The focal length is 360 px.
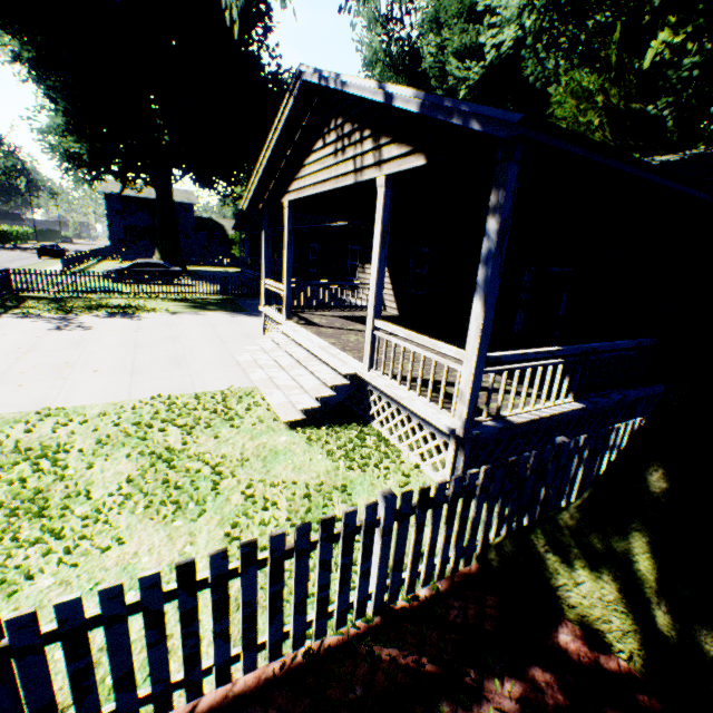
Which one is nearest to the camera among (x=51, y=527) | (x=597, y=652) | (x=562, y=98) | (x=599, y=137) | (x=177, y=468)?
(x=597, y=652)

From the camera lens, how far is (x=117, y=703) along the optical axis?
2.26 meters

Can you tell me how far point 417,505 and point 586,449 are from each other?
269 centimetres

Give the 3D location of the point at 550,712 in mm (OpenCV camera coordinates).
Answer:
(1474, 2699, 2703)

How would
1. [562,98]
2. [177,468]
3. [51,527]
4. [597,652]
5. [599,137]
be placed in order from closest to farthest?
[597,652], [51,527], [177,468], [599,137], [562,98]

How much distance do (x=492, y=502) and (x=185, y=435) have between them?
16.4 ft

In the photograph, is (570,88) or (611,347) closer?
(611,347)

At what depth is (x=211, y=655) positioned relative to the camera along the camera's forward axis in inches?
114

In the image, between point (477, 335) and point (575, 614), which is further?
point (477, 335)

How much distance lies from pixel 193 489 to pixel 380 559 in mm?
2947

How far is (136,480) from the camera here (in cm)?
490

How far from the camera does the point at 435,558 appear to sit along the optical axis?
12.0 feet

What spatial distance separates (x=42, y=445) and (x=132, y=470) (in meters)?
1.69

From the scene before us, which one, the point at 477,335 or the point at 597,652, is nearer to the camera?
the point at 597,652

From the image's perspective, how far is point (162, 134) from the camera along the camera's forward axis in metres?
35.5

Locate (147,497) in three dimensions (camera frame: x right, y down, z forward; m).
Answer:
(-2.65, 1.79, 4.52)

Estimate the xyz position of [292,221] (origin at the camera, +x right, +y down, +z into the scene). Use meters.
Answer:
(-1.84, -3.89, 10.26)

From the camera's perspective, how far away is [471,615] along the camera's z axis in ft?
11.1

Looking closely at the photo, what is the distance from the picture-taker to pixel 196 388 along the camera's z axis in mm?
8117

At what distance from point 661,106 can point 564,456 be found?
15.1 meters

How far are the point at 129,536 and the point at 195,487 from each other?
0.92 m

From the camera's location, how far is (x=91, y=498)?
4.48m

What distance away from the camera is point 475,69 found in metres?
31.0
